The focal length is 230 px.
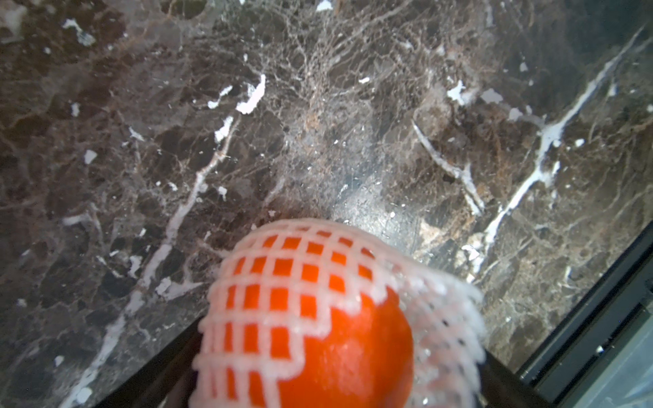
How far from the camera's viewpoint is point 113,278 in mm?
113

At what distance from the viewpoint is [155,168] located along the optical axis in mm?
112

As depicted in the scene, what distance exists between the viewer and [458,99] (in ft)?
0.45

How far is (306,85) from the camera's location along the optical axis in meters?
0.12

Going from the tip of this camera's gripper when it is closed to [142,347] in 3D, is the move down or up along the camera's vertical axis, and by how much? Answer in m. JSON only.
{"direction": "down", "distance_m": 0.022}

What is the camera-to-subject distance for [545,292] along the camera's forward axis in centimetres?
16.4

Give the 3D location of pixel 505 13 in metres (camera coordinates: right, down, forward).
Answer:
(0.112, -0.104, 0.138)

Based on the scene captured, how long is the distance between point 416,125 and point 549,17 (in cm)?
11.1

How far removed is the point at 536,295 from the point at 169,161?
24.7cm

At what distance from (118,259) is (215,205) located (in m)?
0.05

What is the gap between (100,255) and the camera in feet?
0.36

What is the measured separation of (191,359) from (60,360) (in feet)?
0.32

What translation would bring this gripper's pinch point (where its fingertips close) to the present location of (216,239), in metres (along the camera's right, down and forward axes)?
(-0.055, -0.030, 0.024)

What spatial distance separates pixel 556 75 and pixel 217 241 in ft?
0.76

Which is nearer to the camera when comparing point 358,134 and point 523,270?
point 358,134

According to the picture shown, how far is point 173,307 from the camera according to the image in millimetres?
119

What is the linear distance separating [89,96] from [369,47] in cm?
13.8

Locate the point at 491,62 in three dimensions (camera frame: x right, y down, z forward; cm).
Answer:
(10.4, -7.7, 13.9)

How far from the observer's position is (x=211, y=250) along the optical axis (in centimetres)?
12.0

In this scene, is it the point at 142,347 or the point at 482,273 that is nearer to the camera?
the point at 142,347

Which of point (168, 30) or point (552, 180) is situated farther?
point (552, 180)

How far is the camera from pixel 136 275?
11.4 centimetres

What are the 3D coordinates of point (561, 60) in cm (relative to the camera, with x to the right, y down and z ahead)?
(15.7, -8.3, 14.8)

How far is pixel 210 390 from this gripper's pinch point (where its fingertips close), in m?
0.05

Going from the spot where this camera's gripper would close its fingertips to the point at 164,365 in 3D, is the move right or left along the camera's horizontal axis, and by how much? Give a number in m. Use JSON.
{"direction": "left", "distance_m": 0.047}
